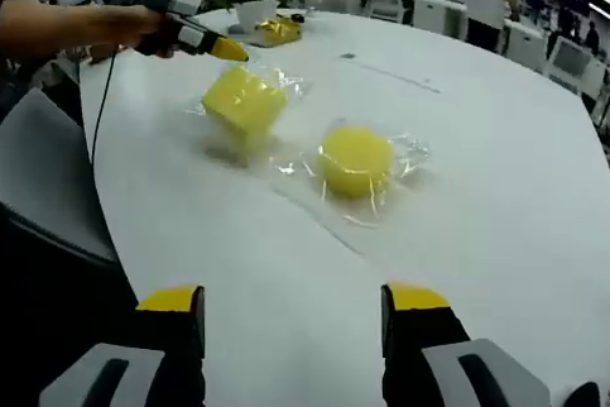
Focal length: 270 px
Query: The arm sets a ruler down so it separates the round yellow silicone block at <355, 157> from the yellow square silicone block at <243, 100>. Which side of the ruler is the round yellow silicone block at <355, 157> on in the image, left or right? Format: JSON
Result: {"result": "right"}
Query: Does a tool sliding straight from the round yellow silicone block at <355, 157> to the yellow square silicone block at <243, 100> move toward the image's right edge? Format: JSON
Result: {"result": "no"}
